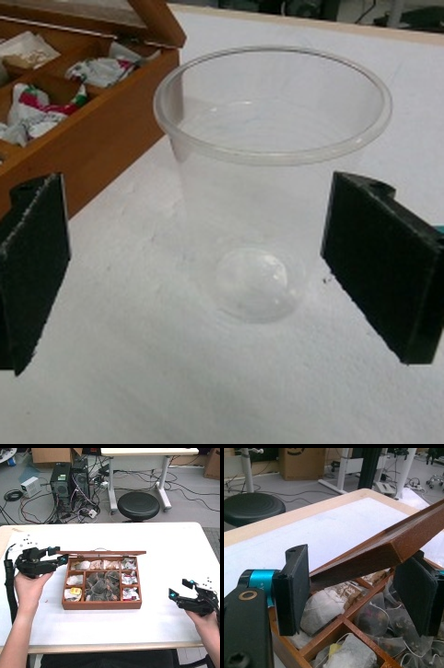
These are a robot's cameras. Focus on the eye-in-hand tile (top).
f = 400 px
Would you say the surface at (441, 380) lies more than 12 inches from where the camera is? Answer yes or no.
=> no
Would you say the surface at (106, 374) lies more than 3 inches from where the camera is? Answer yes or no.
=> yes
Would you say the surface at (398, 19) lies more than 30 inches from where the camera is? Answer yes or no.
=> yes
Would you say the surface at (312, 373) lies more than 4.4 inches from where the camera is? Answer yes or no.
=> yes
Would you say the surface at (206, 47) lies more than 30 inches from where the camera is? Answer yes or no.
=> no
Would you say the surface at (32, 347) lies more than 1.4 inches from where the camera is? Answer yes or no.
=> yes
